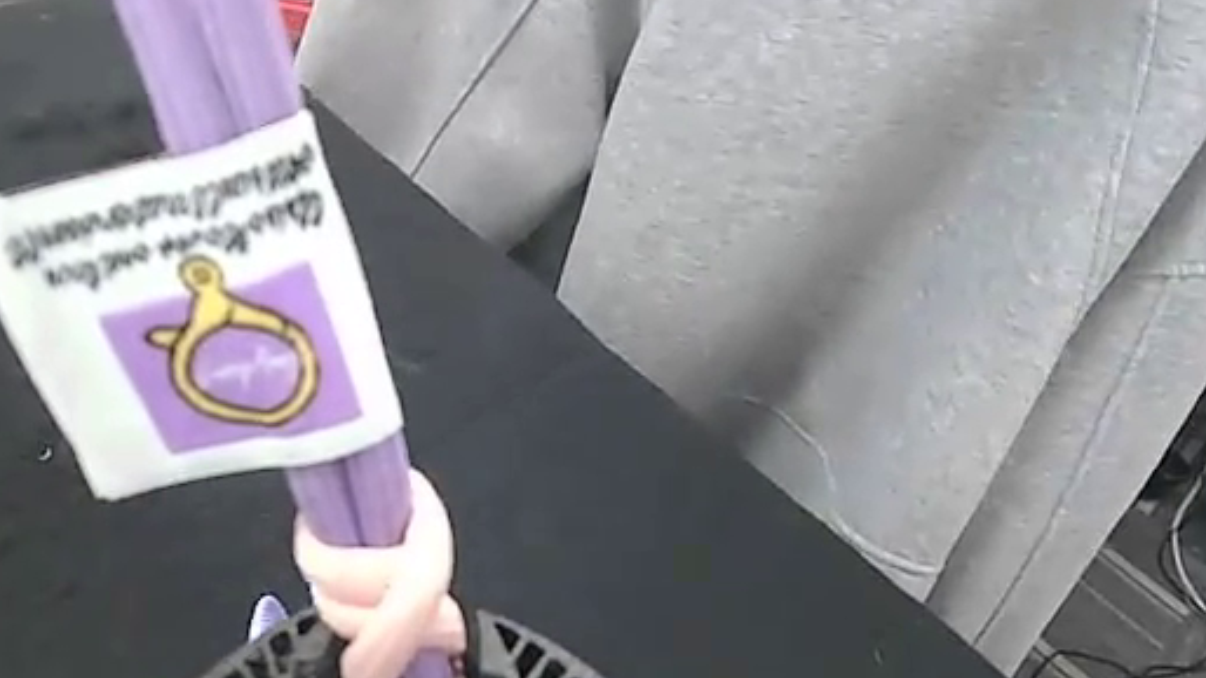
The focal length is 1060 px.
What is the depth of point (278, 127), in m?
0.088
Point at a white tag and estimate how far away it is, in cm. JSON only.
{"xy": [181, 299], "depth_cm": 9.3}
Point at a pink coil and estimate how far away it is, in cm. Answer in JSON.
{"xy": [383, 597], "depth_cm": 11.7}
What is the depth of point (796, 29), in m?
0.456
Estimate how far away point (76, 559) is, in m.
0.417
